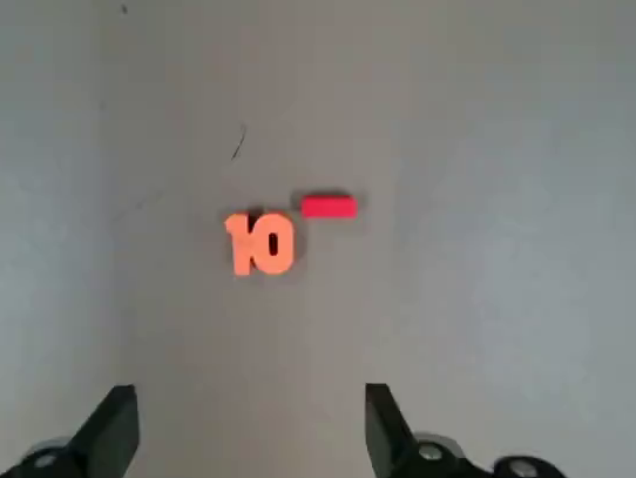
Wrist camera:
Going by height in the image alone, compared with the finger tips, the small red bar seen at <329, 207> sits higher.
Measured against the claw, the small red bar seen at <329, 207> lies right.
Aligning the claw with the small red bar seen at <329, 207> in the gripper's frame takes 3.7 cm to the right and 5.8 cm up.
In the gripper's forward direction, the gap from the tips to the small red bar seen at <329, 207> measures 11.5 cm.
